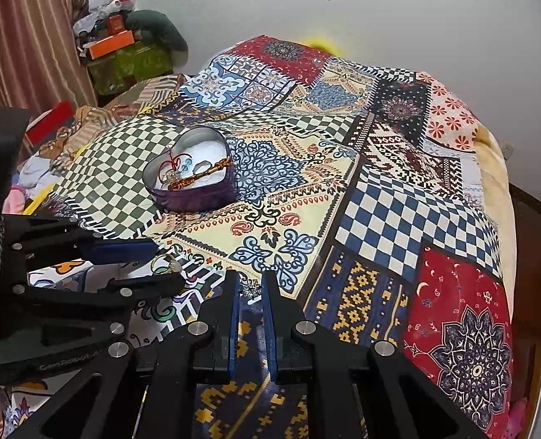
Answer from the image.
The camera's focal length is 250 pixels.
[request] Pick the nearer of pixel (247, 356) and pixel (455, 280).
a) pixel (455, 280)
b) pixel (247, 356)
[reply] b
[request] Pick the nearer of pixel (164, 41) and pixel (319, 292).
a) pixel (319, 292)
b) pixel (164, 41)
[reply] a
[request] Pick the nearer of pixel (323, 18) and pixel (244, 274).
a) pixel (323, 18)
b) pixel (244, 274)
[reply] b
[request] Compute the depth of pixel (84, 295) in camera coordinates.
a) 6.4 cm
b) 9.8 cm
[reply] b
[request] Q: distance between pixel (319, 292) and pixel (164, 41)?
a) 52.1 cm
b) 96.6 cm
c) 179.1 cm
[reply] c
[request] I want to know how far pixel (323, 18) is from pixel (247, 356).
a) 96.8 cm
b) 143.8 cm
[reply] b
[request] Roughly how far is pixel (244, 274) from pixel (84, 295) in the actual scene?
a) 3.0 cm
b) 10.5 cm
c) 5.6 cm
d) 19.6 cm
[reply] b
